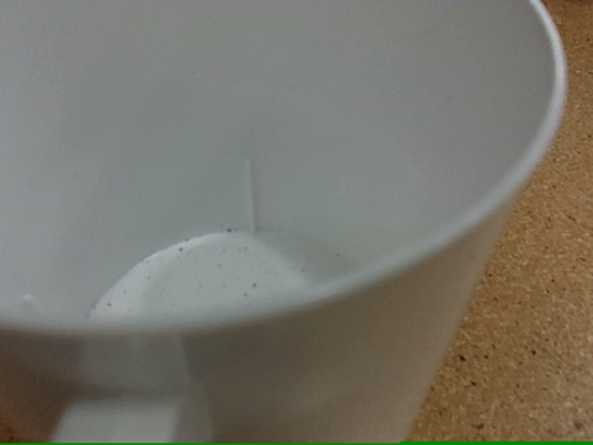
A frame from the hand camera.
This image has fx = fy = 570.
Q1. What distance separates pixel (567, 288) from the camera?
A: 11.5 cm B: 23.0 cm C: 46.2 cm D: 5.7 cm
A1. B

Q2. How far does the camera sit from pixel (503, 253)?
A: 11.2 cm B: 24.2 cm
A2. B

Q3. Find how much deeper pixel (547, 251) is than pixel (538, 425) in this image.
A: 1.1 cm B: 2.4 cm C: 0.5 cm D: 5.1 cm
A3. D

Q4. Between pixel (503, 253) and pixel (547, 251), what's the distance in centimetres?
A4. 1.9 cm

